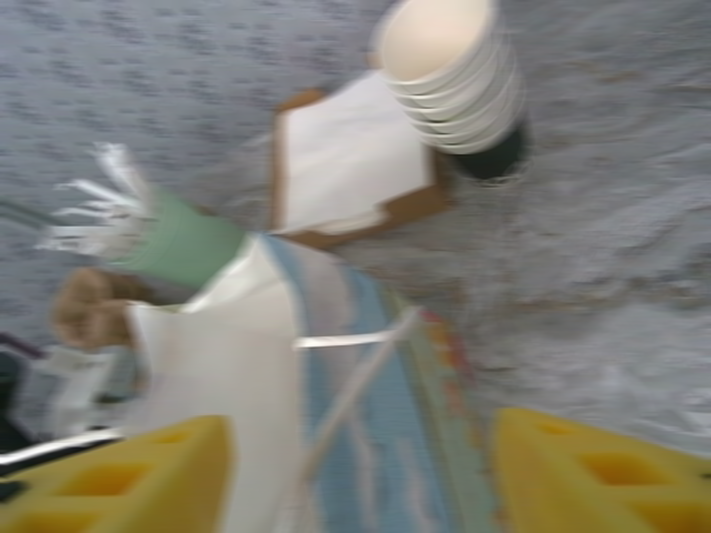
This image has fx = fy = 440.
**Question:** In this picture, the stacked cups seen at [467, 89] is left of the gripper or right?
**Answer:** right

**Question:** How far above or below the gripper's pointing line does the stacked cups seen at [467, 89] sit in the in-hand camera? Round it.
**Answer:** up: 0.06 m

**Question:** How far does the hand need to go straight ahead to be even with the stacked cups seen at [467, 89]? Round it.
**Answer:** 0.26 m

